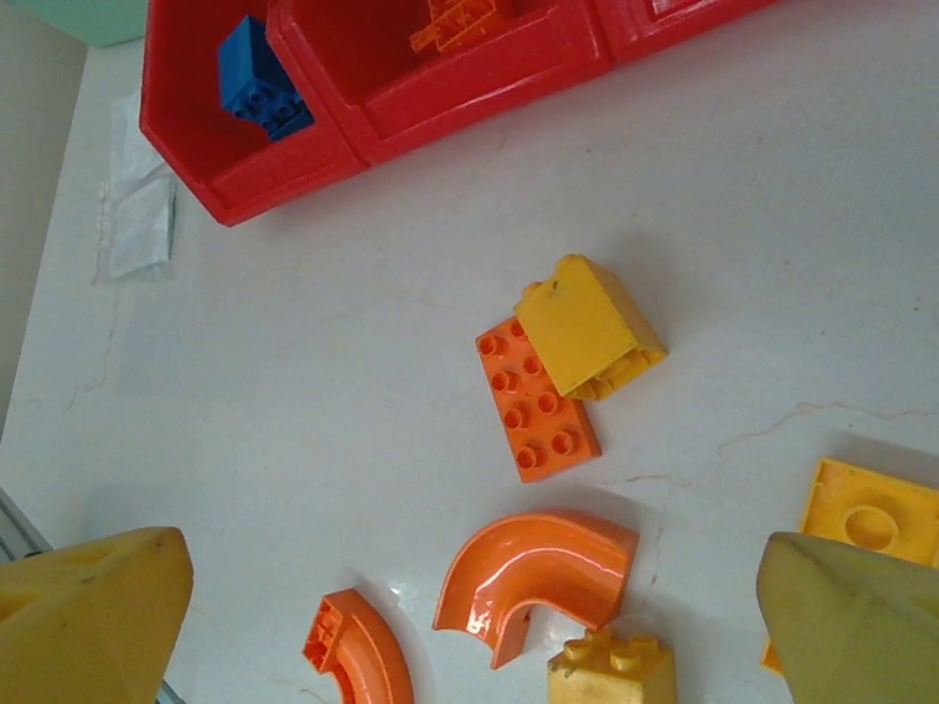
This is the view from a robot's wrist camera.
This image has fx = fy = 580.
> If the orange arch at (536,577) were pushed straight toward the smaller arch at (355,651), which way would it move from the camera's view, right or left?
left
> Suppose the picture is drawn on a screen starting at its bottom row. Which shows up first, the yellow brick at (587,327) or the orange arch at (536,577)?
the orange arch
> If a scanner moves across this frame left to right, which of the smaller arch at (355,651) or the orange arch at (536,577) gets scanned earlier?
the smaller arch
